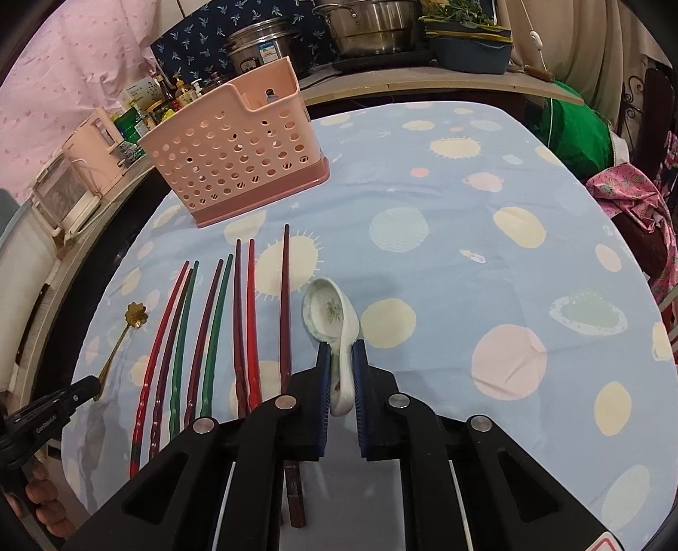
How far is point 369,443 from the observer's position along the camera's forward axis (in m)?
0.06

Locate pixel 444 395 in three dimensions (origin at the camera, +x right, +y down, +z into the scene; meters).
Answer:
(0.056, 0.064, 0.124)

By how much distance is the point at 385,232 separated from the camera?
0.679 ft

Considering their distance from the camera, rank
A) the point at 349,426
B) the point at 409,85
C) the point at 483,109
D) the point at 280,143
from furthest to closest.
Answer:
the point at 409,85, the point at 483,109, the point at 280,143, the point at 349,426

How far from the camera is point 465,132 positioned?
0.959ft

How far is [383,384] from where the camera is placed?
8.8 cm

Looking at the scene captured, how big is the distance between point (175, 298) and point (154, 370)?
0.08 metres

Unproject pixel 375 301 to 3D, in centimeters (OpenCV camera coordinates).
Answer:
(2.4, 1.7, 17.3)

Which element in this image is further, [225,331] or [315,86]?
[315,86]

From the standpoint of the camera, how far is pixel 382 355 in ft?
0.49

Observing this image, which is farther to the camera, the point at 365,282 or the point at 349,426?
the point at 365,282

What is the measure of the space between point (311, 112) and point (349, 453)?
1.945 ft

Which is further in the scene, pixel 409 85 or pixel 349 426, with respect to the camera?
pixel 409 85

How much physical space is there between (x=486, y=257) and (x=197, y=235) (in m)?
0.31

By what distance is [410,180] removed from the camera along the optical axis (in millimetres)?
242

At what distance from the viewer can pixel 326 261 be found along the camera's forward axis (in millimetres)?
206

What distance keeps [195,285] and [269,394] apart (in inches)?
5.79

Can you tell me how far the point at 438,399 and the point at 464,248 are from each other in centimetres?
10.8

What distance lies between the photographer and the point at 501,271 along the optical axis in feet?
0.52

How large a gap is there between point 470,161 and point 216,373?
31.1cm

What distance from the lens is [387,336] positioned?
156 millimetres

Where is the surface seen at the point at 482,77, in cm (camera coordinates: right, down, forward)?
(32.3, -45.5, 41.4)

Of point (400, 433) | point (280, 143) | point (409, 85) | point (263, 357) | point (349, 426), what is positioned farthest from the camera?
point (409, 85)
